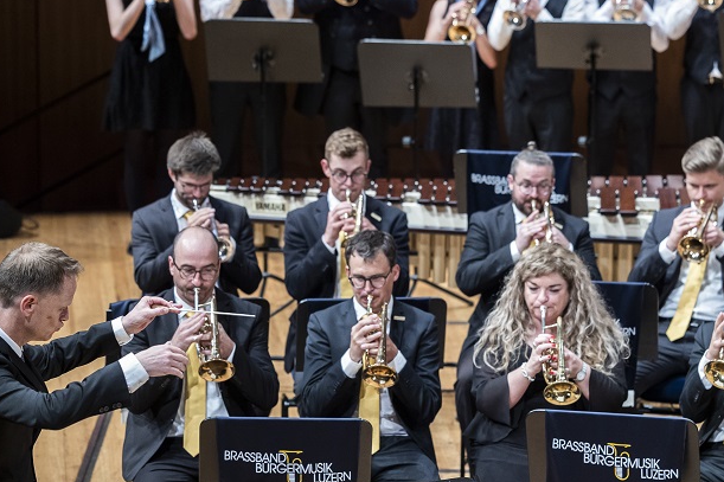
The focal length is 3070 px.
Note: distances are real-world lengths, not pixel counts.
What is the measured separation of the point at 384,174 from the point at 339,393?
29.5 feet

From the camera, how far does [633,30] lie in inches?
678

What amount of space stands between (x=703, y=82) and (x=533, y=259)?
26.9 ft

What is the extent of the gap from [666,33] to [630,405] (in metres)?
6.89

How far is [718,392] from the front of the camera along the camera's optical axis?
1138cm

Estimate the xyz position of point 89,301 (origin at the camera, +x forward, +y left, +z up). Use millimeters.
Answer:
(18099, 1605, -356)

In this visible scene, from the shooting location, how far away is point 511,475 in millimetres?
11077

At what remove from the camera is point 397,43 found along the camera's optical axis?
16.8 meters

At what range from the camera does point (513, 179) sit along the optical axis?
44.5 feet

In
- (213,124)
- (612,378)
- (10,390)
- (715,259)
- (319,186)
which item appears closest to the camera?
(10,390)

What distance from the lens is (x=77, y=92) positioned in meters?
24.1

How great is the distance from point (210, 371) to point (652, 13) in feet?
27.0

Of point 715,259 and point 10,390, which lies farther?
point 715,259

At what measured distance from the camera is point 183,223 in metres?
13.8

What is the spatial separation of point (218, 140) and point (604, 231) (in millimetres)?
5034

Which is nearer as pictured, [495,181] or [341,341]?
[341,341]

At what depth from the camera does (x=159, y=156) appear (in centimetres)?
2006

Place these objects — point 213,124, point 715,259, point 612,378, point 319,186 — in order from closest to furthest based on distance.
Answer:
point 612,378, point 715,259, point 319,186, point 213,124

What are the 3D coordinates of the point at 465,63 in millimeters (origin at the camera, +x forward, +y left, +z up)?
(16868, -566, 976)

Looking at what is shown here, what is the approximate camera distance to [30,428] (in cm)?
909

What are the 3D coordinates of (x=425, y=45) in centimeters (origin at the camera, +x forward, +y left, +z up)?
(1684, -35, 107)

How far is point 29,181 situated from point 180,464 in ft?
43.3

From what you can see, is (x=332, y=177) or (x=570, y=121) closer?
(x=332, y=177)
